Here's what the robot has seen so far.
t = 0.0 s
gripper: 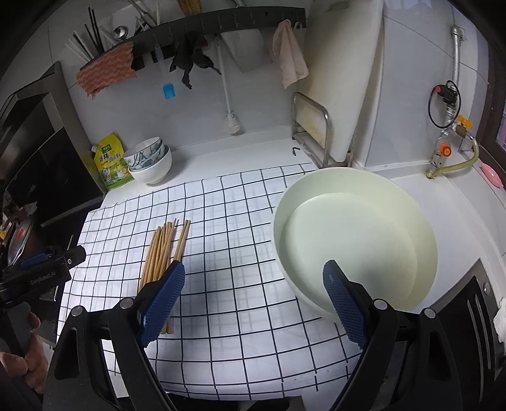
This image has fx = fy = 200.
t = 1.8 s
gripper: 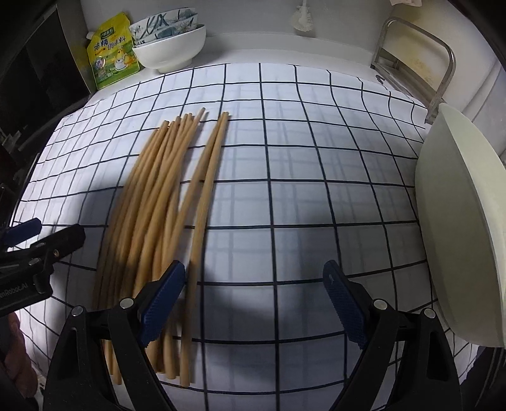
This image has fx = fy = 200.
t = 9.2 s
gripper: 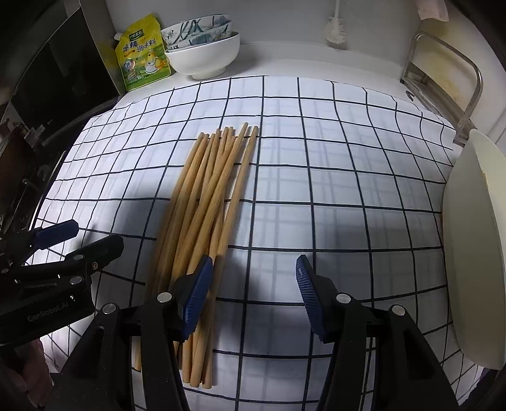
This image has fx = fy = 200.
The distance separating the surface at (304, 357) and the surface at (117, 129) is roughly 0.379 metres.
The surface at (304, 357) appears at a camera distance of 0.104 metres.
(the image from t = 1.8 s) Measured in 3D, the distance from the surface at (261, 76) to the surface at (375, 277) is 0.260 metres.
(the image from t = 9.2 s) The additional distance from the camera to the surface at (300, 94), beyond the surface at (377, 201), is 0.064 metres.
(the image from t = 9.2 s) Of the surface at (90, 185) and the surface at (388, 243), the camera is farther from the surface at (90, 185).
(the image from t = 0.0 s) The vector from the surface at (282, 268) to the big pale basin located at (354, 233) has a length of 0.170 metres.
